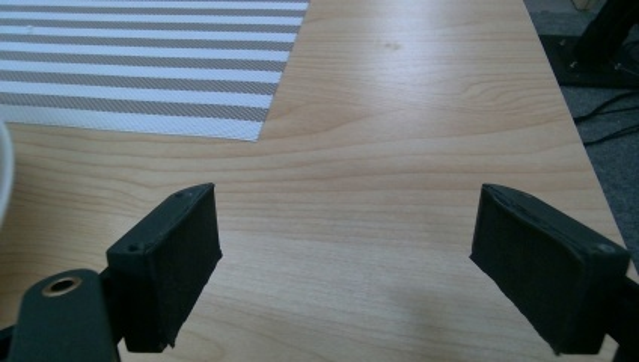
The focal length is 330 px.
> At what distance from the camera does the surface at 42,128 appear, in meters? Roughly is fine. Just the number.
0.20
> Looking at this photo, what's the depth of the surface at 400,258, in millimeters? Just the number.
135
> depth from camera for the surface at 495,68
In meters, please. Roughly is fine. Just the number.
0.20
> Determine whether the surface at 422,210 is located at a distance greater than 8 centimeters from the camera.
yes
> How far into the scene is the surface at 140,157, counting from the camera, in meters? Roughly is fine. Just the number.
0.18
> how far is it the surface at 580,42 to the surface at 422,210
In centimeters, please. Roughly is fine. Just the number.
151
